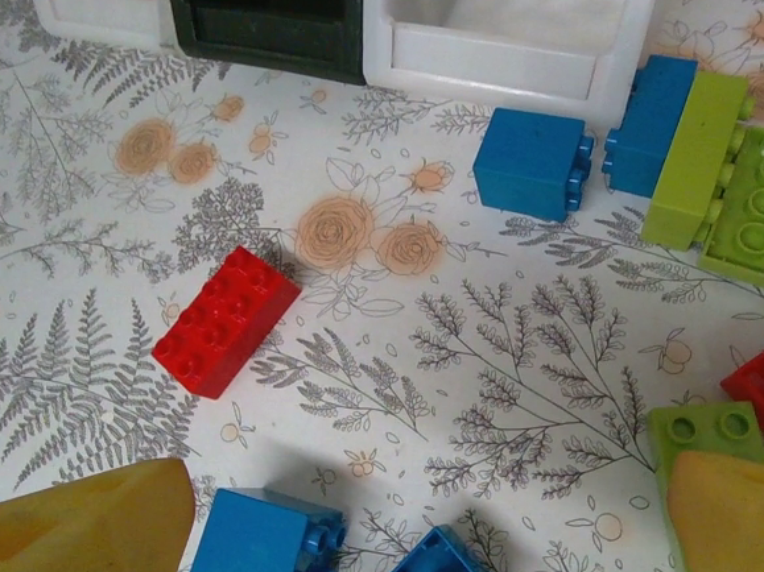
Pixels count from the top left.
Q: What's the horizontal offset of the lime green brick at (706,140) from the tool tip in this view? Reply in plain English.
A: The left/right gap between the gripper fingers and the lime green brick at (706,140) measures 10.5cm right.
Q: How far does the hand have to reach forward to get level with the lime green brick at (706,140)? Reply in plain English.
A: Along where the gripper points, the separation between its tips and the lime green brick at (706,140) is 12.6cm.
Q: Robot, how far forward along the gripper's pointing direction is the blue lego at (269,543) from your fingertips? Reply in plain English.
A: The axial distance from the jaws to the blue lego at (269,543) is 5.2cm.
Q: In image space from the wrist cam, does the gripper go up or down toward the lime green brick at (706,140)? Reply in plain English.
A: From the wrist cam's viewpoint, getting the tool on the lime green brick at (706,140) means going up.
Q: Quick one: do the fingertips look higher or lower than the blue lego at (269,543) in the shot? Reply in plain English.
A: In the shot, the fingertips appear higher than the blue lego at (269,543).
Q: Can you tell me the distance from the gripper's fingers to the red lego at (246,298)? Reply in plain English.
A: From the end effector fingertips to the red lego at (246,298) it is 16.0cm.
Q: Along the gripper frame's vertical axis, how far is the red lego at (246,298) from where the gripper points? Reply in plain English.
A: The TCP, moving up or down in the tool frame to center on the red lego at (246,298), needs to go 3.0cm down.
